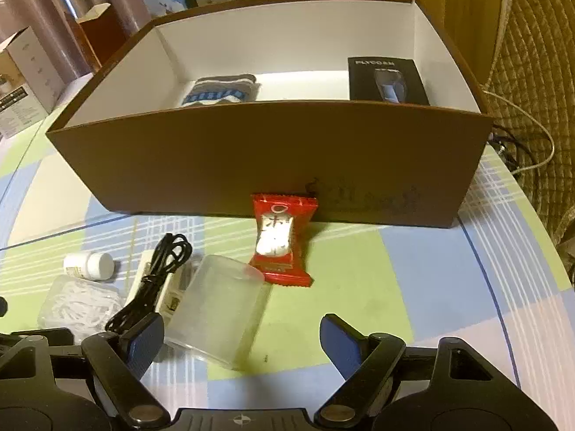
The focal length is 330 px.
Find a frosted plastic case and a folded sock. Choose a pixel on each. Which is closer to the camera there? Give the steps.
Frosted plastic case: at (216, 310), depth ≈ 22.5 cm
Folded sock: at (221, 89), depth ≈ 36.3 cm
Depths: 22.5 < 36.3
Closer to the camera: frosted plastic case
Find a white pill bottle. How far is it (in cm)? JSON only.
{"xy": [89, 265], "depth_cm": 27.3}
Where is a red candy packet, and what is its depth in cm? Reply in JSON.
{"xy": [280, 239], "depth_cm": 23.3}
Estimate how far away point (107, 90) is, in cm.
30.6
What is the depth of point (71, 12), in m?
1.004
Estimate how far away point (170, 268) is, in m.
0.232
